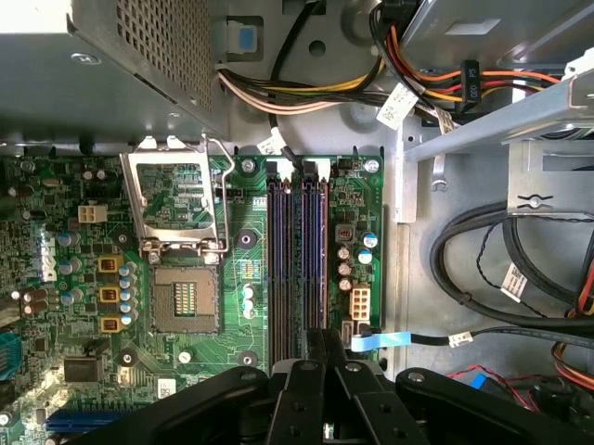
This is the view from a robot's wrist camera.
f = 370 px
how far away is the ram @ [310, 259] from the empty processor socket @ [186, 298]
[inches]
3.1 inches.

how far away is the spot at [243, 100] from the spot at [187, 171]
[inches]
2.1 inches.

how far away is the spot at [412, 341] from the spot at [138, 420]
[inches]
6.6 inches.

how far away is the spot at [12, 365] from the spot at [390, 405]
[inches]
9.5 inches.

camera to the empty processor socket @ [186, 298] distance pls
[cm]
22.1 centimetres.

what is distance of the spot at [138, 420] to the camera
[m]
0.082 metres.

